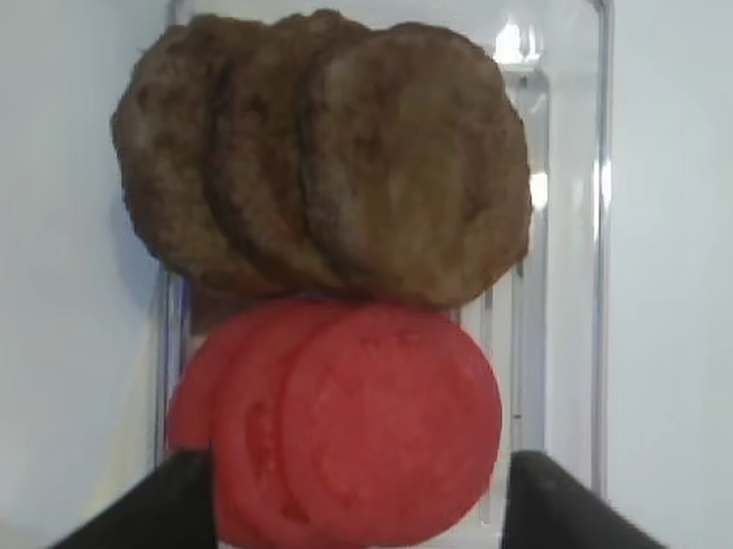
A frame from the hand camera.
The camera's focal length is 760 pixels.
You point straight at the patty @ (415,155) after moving 17 mm to the right and 39 mm up.
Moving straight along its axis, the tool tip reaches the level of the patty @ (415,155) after 127 mm.
